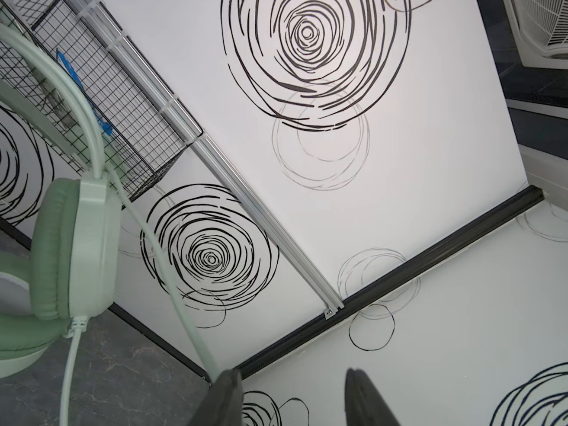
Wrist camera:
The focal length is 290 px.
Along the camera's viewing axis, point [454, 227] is 26.9 inches out.
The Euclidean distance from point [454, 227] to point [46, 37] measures 34.0 inches.
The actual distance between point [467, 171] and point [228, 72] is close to 21.0 inches.
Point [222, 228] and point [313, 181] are 9.0 inches apart.
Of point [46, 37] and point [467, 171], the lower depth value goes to point [46, 37].
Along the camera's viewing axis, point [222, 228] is 26.2 inches out.
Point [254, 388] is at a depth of 30.7 inches.
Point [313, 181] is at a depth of 24.5 inches.
